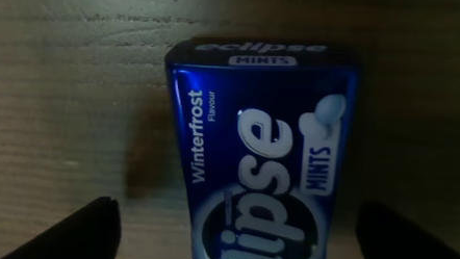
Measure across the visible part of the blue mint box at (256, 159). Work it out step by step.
Actual size ≈ 3.4 cm
Opposite edges: (182, 159), (341, 159)
Apparent size = 341 - 182 = 159 px
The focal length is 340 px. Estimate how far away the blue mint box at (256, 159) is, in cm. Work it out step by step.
Distance from the camera = focal length · actual size / apparent size = 340 · 3.4 / 159 = 7.3 cm
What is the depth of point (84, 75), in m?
0.090
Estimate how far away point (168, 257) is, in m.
0.114
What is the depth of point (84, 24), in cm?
8.5
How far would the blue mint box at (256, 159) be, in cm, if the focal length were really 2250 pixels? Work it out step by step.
Distance from the camera = focal length · actual size / apparent size = 2250 · 3.4 / 159 = 48.1 cm
